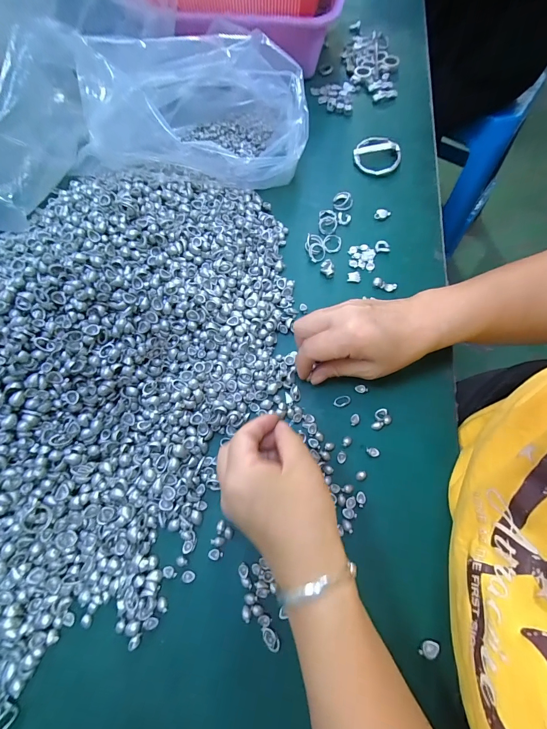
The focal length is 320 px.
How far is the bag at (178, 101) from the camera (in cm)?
36.5
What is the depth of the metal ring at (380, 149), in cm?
41.5
